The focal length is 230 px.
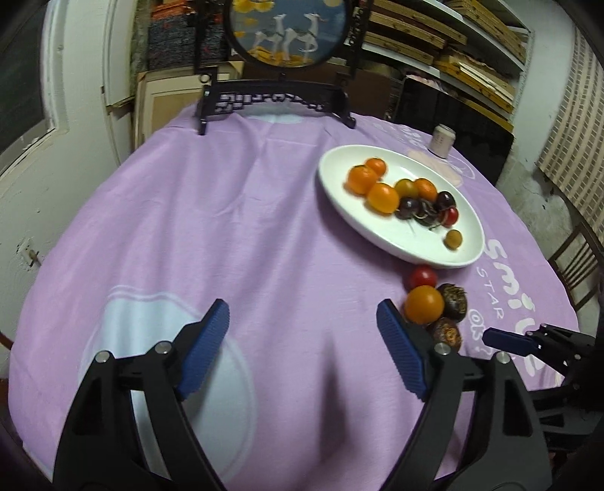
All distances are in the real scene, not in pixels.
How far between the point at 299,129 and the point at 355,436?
0.519 m

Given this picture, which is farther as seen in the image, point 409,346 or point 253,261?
point 253,261

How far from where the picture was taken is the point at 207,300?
168 millimetres

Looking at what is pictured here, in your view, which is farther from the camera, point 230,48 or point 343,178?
point 230,48

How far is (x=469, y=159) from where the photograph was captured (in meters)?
1.170

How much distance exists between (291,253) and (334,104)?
1.736ft

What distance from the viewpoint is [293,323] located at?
0.552ft

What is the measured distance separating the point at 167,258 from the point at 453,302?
0.269m

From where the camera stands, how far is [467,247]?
0.257m

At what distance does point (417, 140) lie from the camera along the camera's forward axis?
0.611 meters

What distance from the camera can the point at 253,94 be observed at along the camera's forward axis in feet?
1.483

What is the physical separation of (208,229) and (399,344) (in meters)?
0.200

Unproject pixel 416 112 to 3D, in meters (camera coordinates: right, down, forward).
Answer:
(0.633, -0.705, 1.031)

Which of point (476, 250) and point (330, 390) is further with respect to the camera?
point (476, 250)

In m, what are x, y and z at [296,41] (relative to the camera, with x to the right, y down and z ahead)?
(-0.013, -0.445, 0.381)

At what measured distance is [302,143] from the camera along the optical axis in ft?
1.357

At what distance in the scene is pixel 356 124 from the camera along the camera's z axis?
54.7cm

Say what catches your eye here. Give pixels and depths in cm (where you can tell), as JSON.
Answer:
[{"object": "white oval plate", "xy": [378, 234], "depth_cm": 20.7}, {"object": "wooden chair", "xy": [578, 261]}, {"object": "round painted screen", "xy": [276, 102], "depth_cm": 49.6}, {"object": "small pale can", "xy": [442, 140], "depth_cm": 51.7}, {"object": "orange tomato", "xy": [424, 304], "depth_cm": 16.8}, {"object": "red tomato", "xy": [422, 277], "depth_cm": 19.8}]
